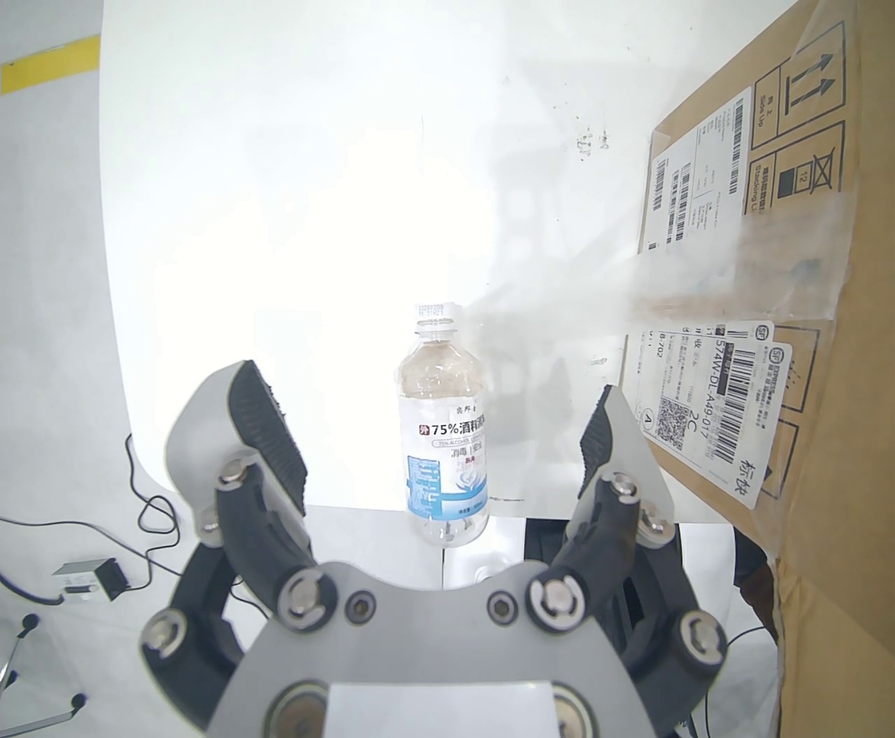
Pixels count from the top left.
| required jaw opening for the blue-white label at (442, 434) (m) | 0.055 |
